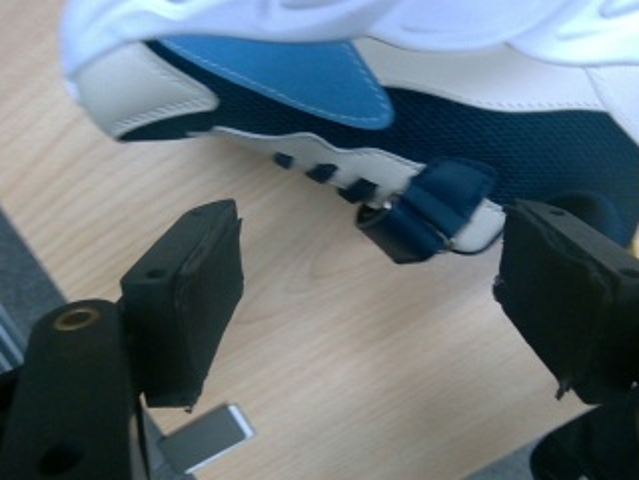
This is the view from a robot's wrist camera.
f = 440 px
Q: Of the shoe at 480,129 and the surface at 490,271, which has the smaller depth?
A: shoe at 480,129
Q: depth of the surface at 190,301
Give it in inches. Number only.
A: 3.0
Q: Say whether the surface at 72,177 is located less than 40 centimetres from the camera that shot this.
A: Yes
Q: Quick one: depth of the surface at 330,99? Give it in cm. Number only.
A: 11.1
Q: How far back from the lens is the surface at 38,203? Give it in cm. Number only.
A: 22.8
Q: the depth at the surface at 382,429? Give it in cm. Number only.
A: 21.8
